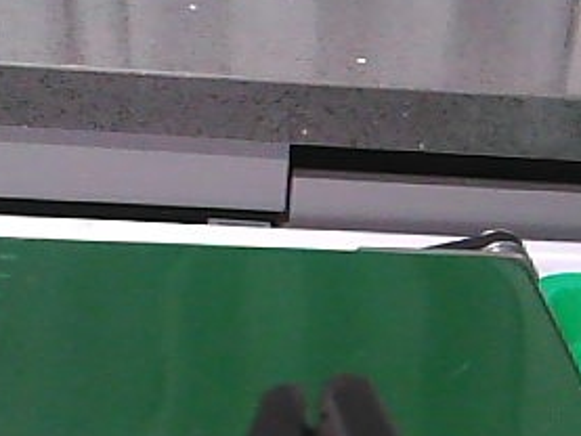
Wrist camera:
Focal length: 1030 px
Between the surface at (439, 363) and the surface at (246, 97), what's the distance in inches? Use a full sentence.
Answer:
The surface at (439, 363) and the surface at (246, 97) sit about 10.3 inches from each other.
Between the surface at (378, 279) and the surface at (454, 141), what's the distance in inches? Use a full sentence.
Answer:
The surface at (378, 279) and the surface at (454, 141) sit about 7.8 inches from each other.
Between the surface at (477, 307) and the surface at (51, 432), what's the distance in inches? Use a full sentence.
Answer:
The surface at (477, 307) and the surface at (51, 432) sit about 6.9 inches from each other.
Determine whether the surface at (477, 307) is positioned at a distance of less than 9 inches from the camera. (yes/no)
Answer:
no
What depth would a depth sensor at the camera report for the surface at (439, 363) in inches? Use a full sentence.
Answer:
The camera sees the surface at (439, 363) at a depth of 14.8 inches.
Of the two, the surface at (378, 279) and the surface at (454, 141), which is closest to the camera? Use a full sentence.
Answer:
Depth-wise, of the surface at (378, 279) and the surface at (454, 141), the nearer is the surface at (378, 279).
